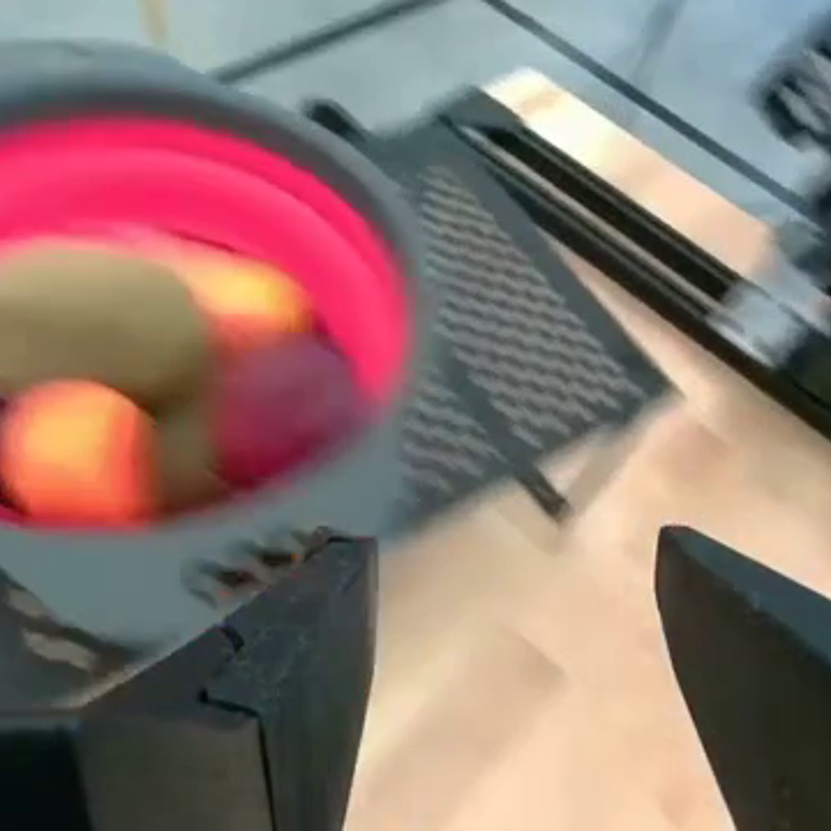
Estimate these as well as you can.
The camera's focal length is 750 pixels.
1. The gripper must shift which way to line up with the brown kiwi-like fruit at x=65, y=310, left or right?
left
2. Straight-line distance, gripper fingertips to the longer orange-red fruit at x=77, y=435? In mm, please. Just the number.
142
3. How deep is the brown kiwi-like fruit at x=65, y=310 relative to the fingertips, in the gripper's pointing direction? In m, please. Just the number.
0.11
